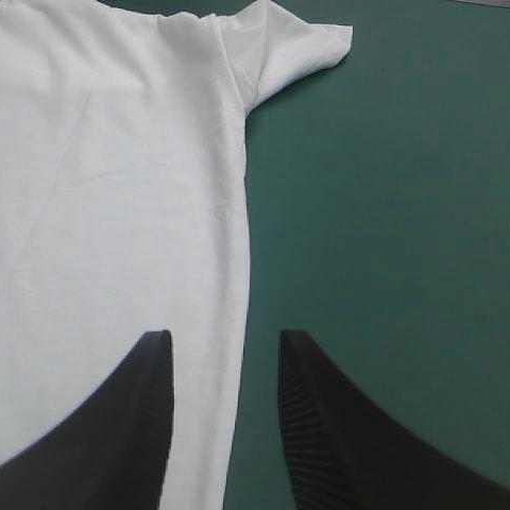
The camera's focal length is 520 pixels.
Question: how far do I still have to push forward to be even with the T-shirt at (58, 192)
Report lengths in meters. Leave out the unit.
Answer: 0.276

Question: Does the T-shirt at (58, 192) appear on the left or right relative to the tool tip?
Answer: left

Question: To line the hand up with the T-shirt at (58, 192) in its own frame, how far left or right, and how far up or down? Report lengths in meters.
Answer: 0.121 left, then 0.040 down

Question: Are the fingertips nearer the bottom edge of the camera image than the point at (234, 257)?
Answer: yes

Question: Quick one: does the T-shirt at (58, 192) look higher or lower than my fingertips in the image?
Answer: higher

